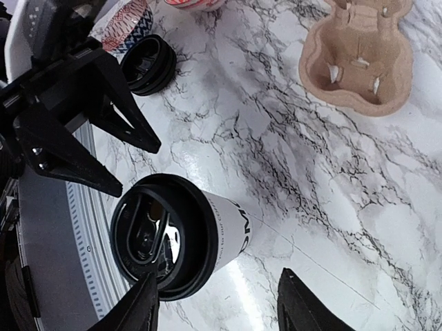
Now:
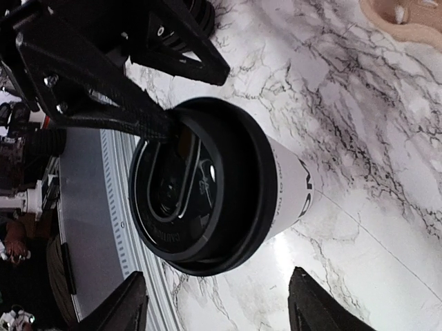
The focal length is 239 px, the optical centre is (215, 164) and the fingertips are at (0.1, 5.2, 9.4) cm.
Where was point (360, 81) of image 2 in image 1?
[295, 131]
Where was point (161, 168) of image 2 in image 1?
[137, 224]
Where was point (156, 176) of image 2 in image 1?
[134, 231]
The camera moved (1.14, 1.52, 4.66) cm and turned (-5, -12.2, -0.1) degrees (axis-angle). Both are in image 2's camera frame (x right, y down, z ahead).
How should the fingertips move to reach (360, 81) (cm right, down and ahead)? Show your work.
Same point in image 1: (295, 131)
Lens distortion: too large to triangulate
Depth: about 16.0 cm
Right of the camera: about 11.7 cm
Down from the camera: about -6.7 cm
Offset = (right, down, depth) - fingertips = (11.7, -6.7, 16.0) - (0.1, 5.2, 9.4) = (11.6, -11.9, 6.6) cm
Is that point where the fingertips would close? no
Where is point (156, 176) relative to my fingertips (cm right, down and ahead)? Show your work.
Same point in image 1: (134, 231)
Lens distortion: too large to triangulate
Depth: about 11.3 cm
Right of the camera = (x - centre x) * depth / focal length = (156 - 215) * 11.3 / 239 = -2.8 cm
Down from the camera = (y - centre y) * depth / focal length = (176 - 164) * 11.3 / 239 = 0.6 cm
Offset = (right, down, depth) - fingertips = (-2.8, 0.6, 11.3) - (0.1, 5.2, 9.4) = (-2.9, -4.6, 1.9) cm
Is that point where the fingertips would close? no
